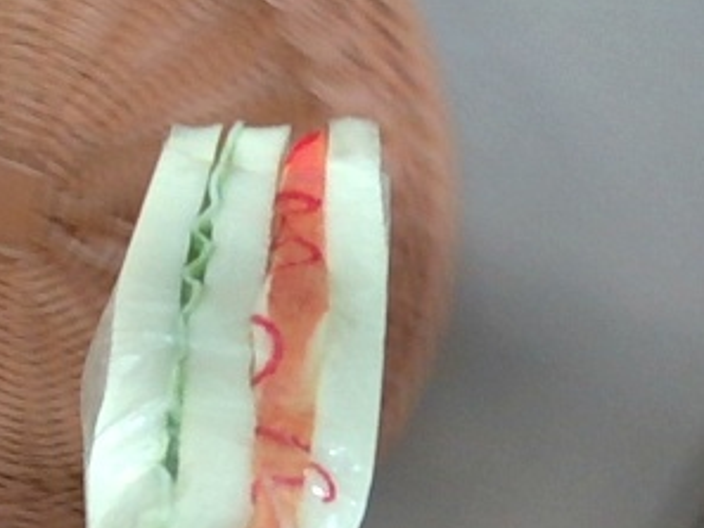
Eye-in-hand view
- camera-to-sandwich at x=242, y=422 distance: 15 cm
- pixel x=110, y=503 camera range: 14 cm
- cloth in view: no
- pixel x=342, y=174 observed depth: 18 cm
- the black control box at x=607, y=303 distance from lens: can't see any black control box
